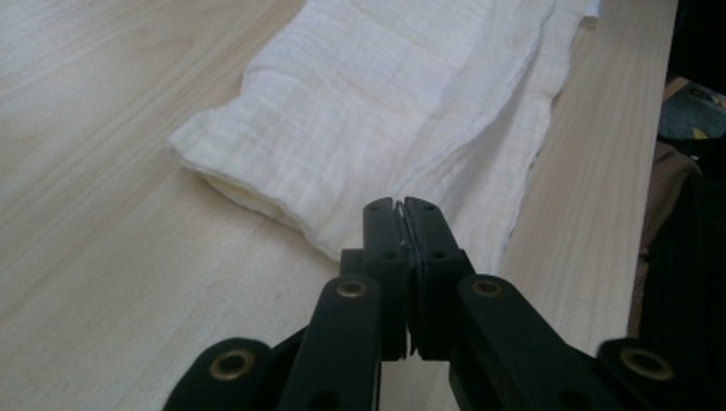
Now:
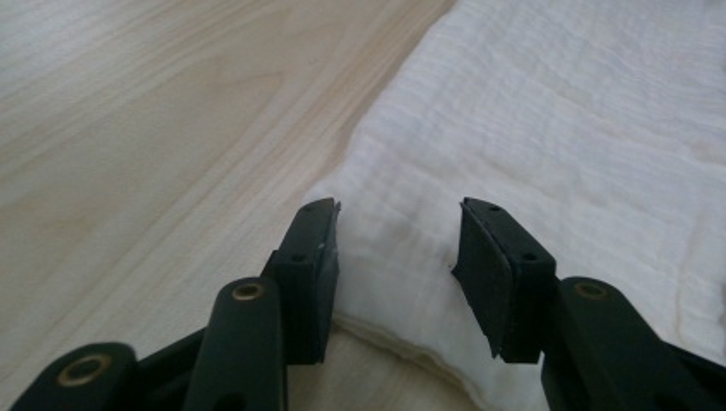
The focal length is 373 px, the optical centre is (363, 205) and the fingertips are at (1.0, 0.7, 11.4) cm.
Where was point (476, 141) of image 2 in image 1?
[338, 66]
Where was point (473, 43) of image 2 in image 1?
[340, 7]
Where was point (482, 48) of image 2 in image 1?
[347, 10]
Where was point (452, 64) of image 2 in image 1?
[322, 22]
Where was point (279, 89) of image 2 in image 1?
[190, 49]
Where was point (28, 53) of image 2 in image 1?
out of view
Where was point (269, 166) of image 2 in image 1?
[178, 101]
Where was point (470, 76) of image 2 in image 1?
[336, 28]
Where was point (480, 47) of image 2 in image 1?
[346, 9]
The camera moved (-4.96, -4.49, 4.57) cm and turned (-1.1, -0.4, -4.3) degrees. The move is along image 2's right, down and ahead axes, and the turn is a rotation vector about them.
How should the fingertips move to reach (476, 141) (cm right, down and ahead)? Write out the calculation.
In image 1: (338, 66)
Lens distortion: small
Corrected for the turn = (338, 66) rotated by (1.1, 0.4, 4.3) degrees = (351, 56)
Shift in x = 351 - 476 = -125 px
Pixels from centre = 351 - 363 = -12 px
Depth = (focal length * move right - pixels from centre * move ahead) / shift = (373 * (-4.96) - (-12) * 4.57) / (-125) = (-1850.08 - (-54.84)) / (-125) = -1795.24 / (-125) = 14.4 cm
Right of the camera = (x - centre x) * depth / focal length = (476 - 363) * 14.4 / 373 = 4.4 cm
Down from the camera = (y - centre y) * depth / focal length = (141 - 205) * 14.4 / 373 = -2.5 cm
Offset = (right, down, depth) - fingertips = (4.4, -2.5, 14.4) - (1.0, 0.7, 11.4) = (3.4, -3.2, 3.0) cm
Would the fingertips close on that exact spot? no
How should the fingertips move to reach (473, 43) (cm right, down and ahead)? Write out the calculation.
In image 1: (340, 7)
Lens distortion: small
Corrected for the turn = (340, 7) rotated by (1.1, 0.4, 4.3) degrees = (358, -3)
Shift in x = 358 - 473 = -115 px
Pixels from centre = 358 - 363 = -5 px
Depth = (focal length * move right - pixels from centre * move ahead) / shift = (373 * (-4.96) - (-5) * 4.57) / (-115) = (-1850.08 - (-22.85)) / (-115) = -1827.23 / (-115) = 15.9 cm
Right of the camera = (x - centre x) * depth / focal length = (473 - 363) * 15.9 / 373 = 4.7 cm
Down from the camera = (y - centre y) * depth / focal length = (43 - 205) * 15.9 / 373 = -6.9 cm
Offset = (right, down, depth) - fingertips = (4.7, -6.9, 15.9) - (1.0, 0.7, 11.4) = (3.7, -7.6, 4.5) cm
Would the fingertips close on that exact spot? no
